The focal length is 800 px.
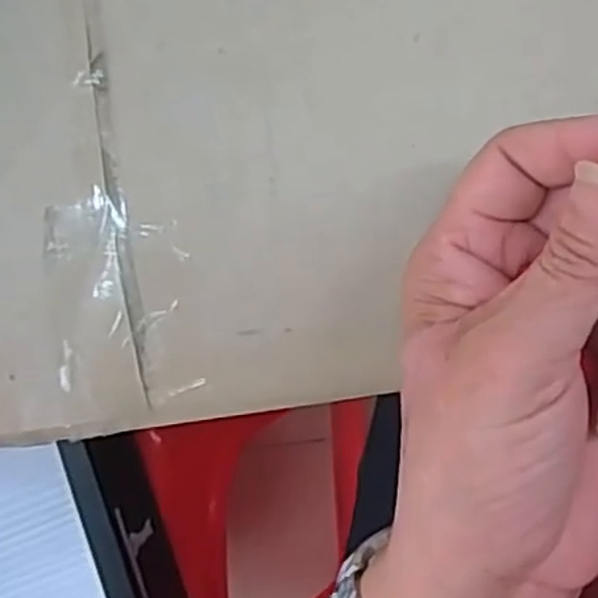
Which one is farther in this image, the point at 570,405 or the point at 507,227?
the point at 507,227

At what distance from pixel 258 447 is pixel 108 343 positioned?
0.397m

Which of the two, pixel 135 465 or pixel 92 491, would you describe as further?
pixel 135 465

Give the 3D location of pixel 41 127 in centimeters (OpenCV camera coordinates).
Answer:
(-9.1, -6.3, 30.0)

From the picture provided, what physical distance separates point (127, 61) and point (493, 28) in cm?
13.1

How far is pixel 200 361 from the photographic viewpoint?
295 millimetres

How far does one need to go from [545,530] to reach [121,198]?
18.0 cm

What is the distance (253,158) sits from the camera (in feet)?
0.911

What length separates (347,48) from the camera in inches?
10.46

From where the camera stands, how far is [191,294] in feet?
0.961

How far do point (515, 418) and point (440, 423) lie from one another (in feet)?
0.069

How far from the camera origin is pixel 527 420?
187 millimetres

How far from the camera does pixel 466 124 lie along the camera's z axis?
25.6cm

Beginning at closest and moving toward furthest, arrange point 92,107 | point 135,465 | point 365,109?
1. point 365,109
2. point 92,107
3. point 135,465

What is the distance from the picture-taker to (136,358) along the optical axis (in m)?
0.299

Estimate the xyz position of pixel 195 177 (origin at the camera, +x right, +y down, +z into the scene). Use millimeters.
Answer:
(-35, -43, 285)

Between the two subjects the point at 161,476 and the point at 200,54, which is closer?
the point at 200,54

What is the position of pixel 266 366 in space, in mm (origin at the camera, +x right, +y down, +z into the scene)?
(-10, 23, 288)

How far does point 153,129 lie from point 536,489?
17.9 centimetres

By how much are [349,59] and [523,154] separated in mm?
83

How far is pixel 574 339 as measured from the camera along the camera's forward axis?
7.43 inches

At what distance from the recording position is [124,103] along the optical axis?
292mm

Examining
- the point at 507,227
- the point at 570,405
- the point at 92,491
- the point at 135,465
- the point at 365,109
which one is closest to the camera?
the point at 570,405
